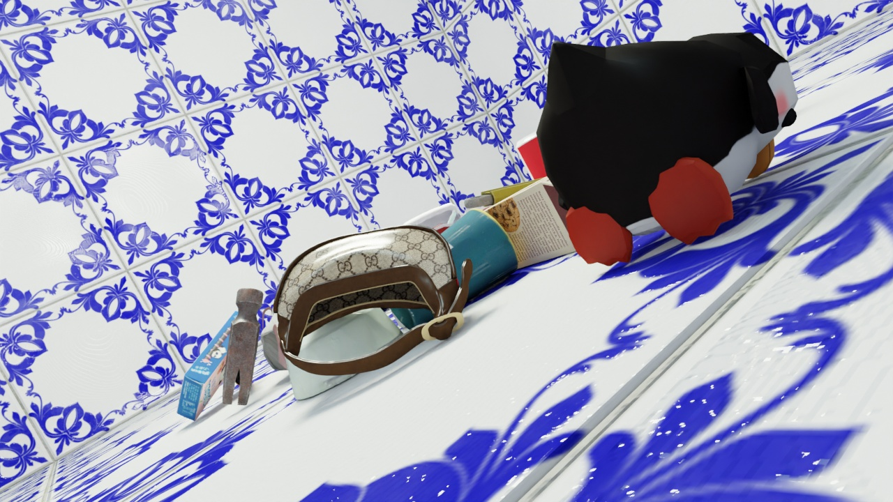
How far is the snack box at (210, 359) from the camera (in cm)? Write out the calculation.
Endpoints: (237, 315), (178, 402)
Real size ≈ 15.7 cm
Size in the image = √((237 − 178)² + (402 − 315)²) = 105 px
Focal length ≈ 640 px
Distance from the camera = focal length × real size / size in the image = 640 × 15.7 / 105 = 95.7 cm
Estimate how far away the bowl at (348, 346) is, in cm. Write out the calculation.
Endpoints: (289, 379), (392, 320)
Real size ≈ 11.2 cm
Size in the image = √((392 − 289)² + (379 − 320)²) = 119 px
Distance from the camera = focal length × real size / size in the image = 640 × 11.2 / 119 = 60.2 cm
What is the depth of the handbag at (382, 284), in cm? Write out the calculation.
Endpoints: (273, 302), (467, 302)
Real size ≈ 16.0 cm
Size in the image = 467 − 273 = 194 px
Distance from the camera = focal length × real size / size in the image = 640 × 16.0 / 194 = 52.8 cm
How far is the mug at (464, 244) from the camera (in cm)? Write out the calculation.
Endpoints: (392, 312), (506, 232)
Real size ≈ 13.7 cm
Size in the image = √((506 − 392)² + (312 − 232)²) = 139 px
Distance from the camera = focal length × real size / size in the image = 640 × 13.7 / 139 = 63.1 cm
